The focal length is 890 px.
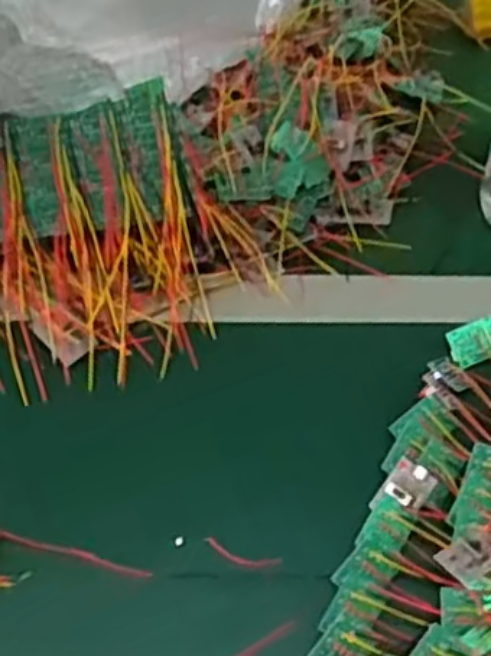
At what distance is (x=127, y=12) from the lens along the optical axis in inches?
32.03

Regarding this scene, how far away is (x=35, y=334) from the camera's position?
564 mm

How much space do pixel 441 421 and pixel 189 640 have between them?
0.19 meters

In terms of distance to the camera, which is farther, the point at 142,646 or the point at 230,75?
the point at 230,75

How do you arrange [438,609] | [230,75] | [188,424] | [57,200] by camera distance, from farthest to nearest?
[230,75]
[57,200]
[188,424]
[438,609]

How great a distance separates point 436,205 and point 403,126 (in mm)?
81

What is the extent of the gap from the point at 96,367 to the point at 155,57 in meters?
0.31

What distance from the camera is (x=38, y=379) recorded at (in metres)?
0.56

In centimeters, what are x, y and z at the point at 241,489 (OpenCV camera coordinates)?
(-0.2, 9.3, 51.2)

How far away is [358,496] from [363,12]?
496 mm

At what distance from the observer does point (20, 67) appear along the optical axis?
779 mm

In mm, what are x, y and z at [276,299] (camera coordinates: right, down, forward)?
(21, -18, 597)

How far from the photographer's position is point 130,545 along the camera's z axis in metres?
0.50

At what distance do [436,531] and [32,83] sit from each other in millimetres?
495

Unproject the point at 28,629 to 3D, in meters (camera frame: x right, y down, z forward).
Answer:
(-0.113, 0.157, 0.464)

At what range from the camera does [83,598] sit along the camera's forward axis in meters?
0.48

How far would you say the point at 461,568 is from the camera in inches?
18.07

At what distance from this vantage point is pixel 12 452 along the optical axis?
54.3 cm

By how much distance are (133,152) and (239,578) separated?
0.979ft

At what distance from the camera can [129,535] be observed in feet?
1.66

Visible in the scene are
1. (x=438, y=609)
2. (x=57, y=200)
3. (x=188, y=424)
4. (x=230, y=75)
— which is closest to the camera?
(x=438, y=609)

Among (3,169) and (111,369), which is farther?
(3,169)

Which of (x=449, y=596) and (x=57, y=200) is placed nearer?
(x=449, y=596)
